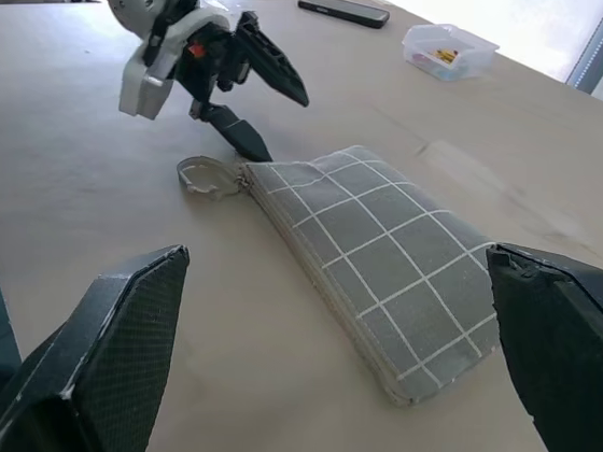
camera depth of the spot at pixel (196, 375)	22.7 cm
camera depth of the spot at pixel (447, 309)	25.9 cm
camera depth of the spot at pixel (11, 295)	24.8 cm
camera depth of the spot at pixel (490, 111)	55.2 cm
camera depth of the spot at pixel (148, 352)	7.8 cm
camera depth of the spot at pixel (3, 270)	26.0 cm
